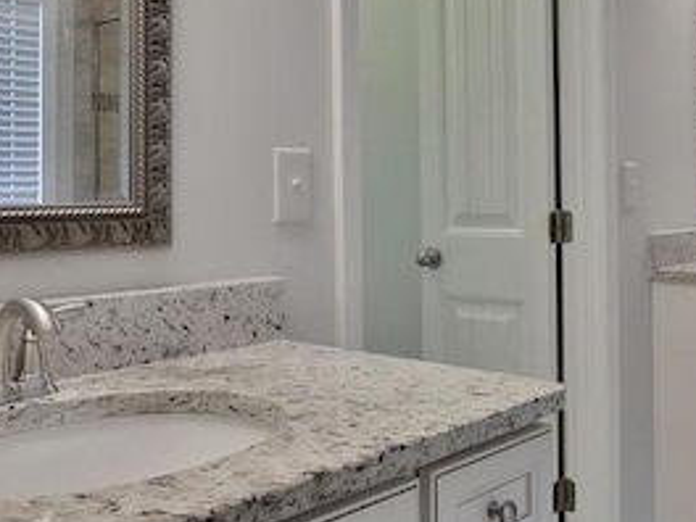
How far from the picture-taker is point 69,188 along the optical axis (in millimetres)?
1203

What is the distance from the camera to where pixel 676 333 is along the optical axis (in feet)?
7.69

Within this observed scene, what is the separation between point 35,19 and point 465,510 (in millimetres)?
809

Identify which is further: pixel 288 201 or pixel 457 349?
pixel 457 349

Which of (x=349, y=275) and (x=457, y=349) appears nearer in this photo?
(x=349, y=275)

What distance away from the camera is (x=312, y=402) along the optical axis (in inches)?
40.2

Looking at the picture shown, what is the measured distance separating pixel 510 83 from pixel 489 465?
1546mm

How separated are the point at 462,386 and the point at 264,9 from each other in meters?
0.69

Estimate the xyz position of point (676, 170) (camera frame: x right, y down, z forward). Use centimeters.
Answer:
(96, -27, 250)

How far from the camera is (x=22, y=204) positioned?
3.79 ft

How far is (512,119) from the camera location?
2.32 m

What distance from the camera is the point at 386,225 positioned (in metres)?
2.76

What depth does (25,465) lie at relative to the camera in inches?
40.0

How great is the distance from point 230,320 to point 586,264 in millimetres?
1148

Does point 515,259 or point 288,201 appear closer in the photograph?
point 288,201

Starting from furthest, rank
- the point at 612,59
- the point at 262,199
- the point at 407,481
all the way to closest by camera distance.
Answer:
the point at 612,59, the point at 262,199, the point at 407,481

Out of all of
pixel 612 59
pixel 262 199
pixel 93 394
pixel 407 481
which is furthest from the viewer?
pixel 612 59

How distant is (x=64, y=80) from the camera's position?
1199 mm

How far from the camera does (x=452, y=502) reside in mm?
936

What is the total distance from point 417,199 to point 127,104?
1499 mm

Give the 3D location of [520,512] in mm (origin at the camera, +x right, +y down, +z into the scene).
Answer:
(206, 296, 1036)

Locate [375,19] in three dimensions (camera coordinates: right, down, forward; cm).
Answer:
(9, -77, 279)

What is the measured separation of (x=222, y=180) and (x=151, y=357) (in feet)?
0.95
